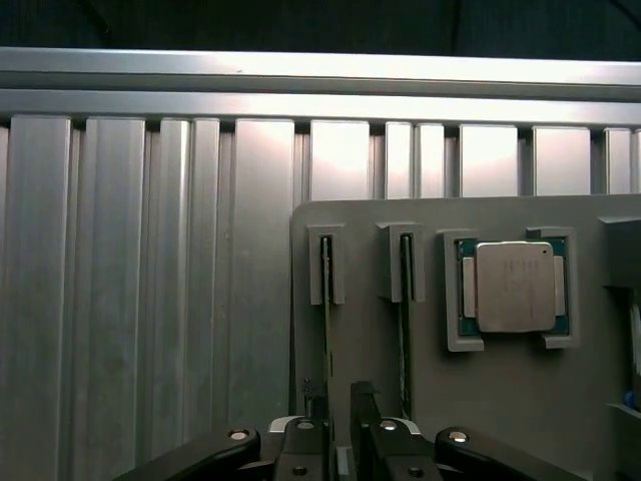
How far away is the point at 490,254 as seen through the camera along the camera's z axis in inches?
7.34

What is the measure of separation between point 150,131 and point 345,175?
0.108m

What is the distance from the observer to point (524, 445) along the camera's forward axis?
7.79 inches

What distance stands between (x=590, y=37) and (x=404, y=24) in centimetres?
55.0

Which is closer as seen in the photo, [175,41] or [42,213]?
[42,213]

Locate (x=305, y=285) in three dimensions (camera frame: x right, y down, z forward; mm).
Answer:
(-7, 20, 202)

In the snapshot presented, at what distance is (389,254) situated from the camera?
18.1cm

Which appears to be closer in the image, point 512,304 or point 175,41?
point 512,304

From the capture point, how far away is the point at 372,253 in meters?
0.200

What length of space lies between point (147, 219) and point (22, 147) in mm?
77

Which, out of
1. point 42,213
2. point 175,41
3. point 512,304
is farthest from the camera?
point 175,41

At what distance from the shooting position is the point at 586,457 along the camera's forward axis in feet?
0.653

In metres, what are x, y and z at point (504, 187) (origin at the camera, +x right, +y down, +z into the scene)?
(0.099, -0.031, 0.210)

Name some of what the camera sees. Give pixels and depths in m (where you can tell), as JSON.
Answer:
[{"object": "square chip", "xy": [516, 286], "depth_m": 0.186}, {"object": "ram", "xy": [328, 302]}]

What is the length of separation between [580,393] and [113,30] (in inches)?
51.97

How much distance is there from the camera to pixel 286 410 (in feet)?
0.661

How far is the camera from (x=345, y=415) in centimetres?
19.5

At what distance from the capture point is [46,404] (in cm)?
20.1
